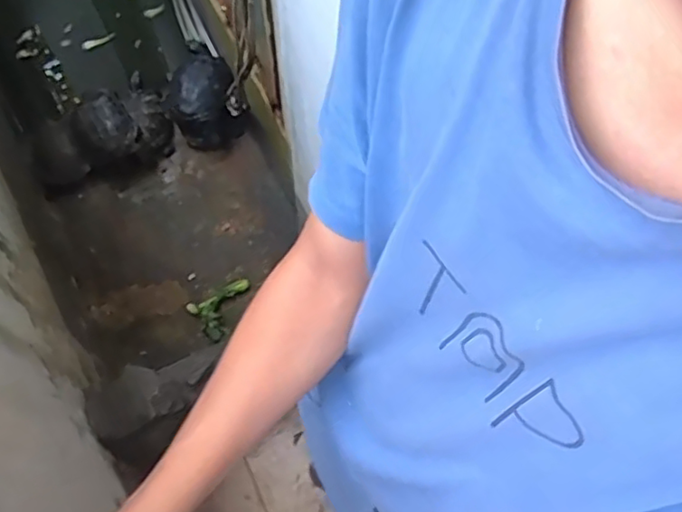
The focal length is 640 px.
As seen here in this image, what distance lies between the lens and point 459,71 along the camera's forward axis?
0.239m

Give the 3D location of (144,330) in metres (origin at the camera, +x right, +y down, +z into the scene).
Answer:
(-0.491, 0.186, 1.597)

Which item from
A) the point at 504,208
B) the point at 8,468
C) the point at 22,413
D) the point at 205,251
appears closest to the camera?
the point at 504,208

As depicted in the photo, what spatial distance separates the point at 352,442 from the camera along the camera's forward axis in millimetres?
478

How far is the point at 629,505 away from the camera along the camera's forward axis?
9.46 inches

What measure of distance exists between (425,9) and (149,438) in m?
1.035

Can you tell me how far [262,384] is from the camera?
434 millimetres

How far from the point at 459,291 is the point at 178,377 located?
38.91 inches

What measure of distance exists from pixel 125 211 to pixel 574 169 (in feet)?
5.562

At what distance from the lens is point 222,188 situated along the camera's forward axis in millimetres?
1798

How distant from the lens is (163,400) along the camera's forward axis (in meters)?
1.121

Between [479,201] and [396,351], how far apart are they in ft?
0.506

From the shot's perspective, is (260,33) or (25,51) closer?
(260,33)

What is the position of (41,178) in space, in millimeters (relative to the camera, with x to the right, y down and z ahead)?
(-771, -199, 1646)

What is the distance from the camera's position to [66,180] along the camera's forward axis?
5.593ft

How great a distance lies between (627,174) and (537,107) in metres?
0.036

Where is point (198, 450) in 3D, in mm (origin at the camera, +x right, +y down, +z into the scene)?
(-97, 132, 435)

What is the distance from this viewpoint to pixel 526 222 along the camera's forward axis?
0.767 feet

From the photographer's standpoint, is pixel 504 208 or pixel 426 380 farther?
pixel 426 380

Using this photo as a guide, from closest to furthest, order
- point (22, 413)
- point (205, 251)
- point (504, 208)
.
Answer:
1. point (504, 208)
2. point (22, 413)
3. point (205, 251)

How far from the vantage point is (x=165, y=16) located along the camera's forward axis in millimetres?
2166

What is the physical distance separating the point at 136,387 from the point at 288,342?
78.1 centimetres

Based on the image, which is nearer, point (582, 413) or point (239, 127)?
point (582, 413)
